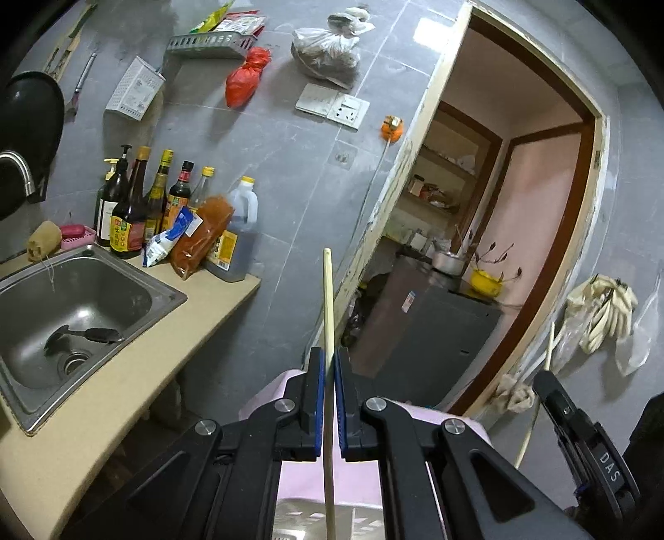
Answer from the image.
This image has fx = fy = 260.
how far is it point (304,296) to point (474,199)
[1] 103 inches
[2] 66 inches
[2] 66 inches
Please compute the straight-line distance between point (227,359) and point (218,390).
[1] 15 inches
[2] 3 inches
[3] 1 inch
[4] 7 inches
[4] 7 inches
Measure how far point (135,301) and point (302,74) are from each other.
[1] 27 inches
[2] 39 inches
[1] 27 inches
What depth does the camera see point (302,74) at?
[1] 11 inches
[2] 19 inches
[2] 19 inches
